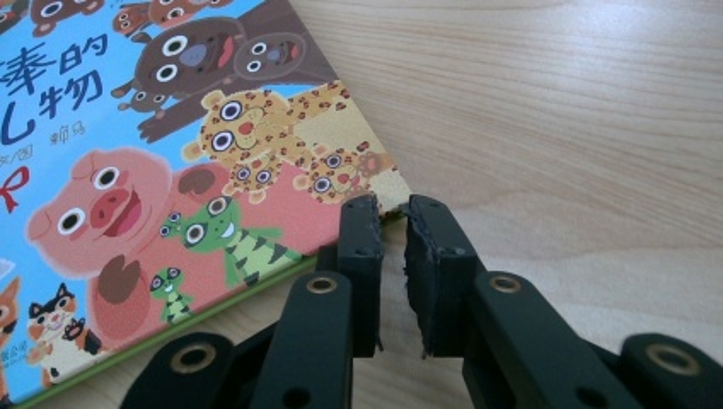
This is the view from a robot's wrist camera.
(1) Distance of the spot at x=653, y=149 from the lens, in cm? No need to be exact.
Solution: approx. 12 cm
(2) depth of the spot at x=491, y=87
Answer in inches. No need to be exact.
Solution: approx. 6 in
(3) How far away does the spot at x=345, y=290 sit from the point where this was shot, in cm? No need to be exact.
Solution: approx. 7 cm
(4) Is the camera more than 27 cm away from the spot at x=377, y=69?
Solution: no
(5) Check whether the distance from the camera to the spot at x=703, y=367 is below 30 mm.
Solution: no
